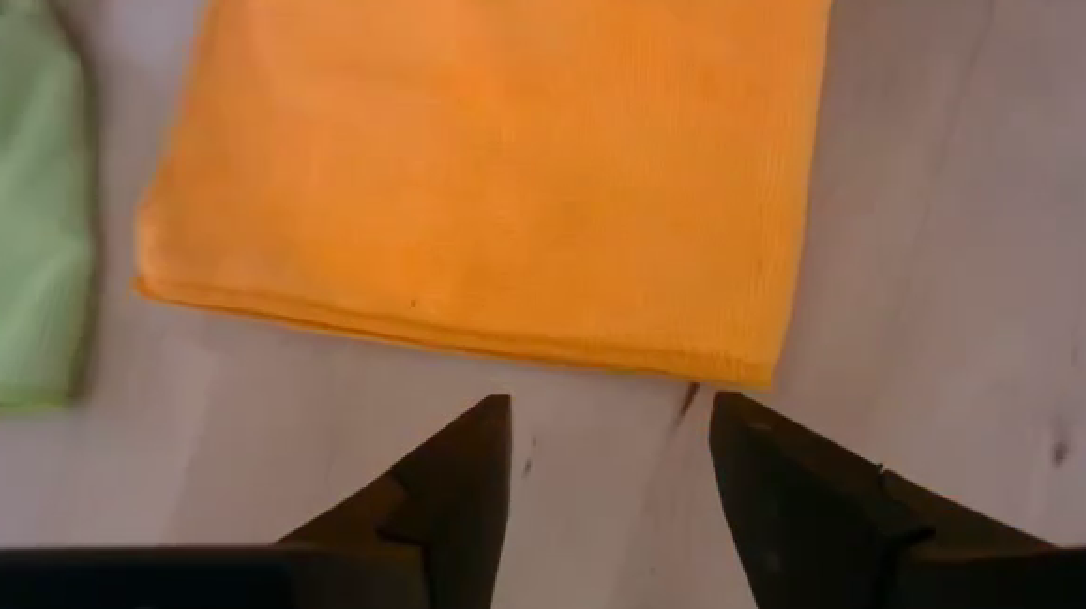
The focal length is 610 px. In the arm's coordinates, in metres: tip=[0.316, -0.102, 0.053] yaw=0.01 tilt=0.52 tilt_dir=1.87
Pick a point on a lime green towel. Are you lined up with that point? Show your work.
Lime green towel: at (17, 154)
Where the gripper would land: (623, 420)
Gap right in the picture ≈ -0.200 m
Gap up in the picture ≈ 0.088 m
Picture right, in the arm's axes = (cos(yaw), sin(yaw)) = (cos(0.01), sin(0.01)) = (1.000, 0.010)
Picture up, in the arm's axes = (-sin(yaw), cos(yaw)) = (-0.010, 1.000)
Move = gap right * picture right + gap up * picture up = -0.200 * (1.000, 0.010) + 0.088 * (-0.010, 1.000) = (-0.201, 0.086) m
Target = tip + move = (0.316, -0.102) + (-0.201, 0.086) = (0.115, -0.016) m
Length of the move = sqrt((-0.201)^2 + 0.086^2) = 0.219 m
Lined up (within 0.02 m)? 0.219 >= 0.02, so no
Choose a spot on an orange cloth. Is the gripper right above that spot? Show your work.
Orange cloth: at (484, 171)
Where the gripper would land: (623, 420)
Gap right in the picture ≈ -0.039 m
Gap up in the picture ≈ 0.072 m
Picture right, in the arm's axes = (cos(yaw), sin(yaw)) = (cos(0.01), sin(0.01)) = (1.000, 0.010)
Picture up, in the arm's axes = (-sin(yaw), cos(yaw)) = (-0.010, 1.000)
Move = gap right * picture right + gap up * picture up = -0.039 * (1.000, 0.010) + 0.072 * (-0.010, 1.000) = (-0.040, 0.072) m
Target = tip + move = (0.316, -0.102) + (-0.040, 0.072) = (0.276, -0.030) m
Length of the move = sqrt((-0.040)^2 + 0.072^2) = 0.082 m
Lined up (within 0.02 m)? 0.082 >= 0.02, so no
